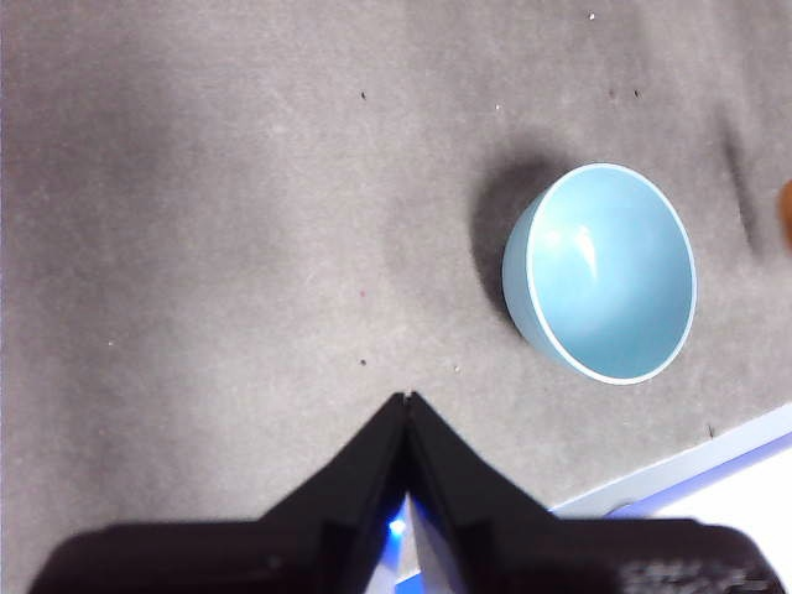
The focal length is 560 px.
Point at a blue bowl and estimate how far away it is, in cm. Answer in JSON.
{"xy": [600, 271], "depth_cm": 36.6}
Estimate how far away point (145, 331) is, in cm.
25.5
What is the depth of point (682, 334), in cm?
32.3
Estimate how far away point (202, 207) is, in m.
0.271
